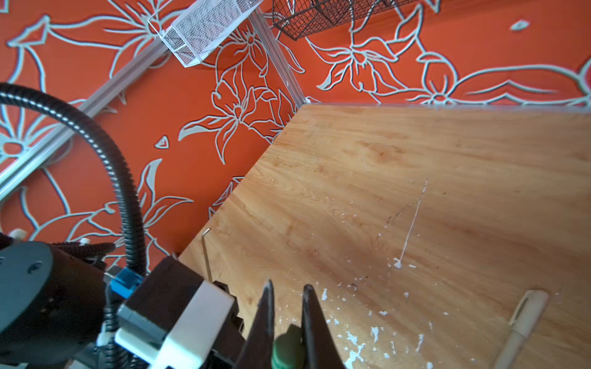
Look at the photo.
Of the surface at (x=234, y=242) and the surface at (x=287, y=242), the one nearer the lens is the surface at (x=287, y=242).
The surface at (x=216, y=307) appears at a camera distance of 109 mm.
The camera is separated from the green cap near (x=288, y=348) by 71 mm.
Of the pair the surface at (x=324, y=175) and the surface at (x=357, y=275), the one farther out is the surface at (x=324, y=175).
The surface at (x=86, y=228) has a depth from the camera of 559 mm.
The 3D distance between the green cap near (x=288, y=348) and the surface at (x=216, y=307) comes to 54 mm.
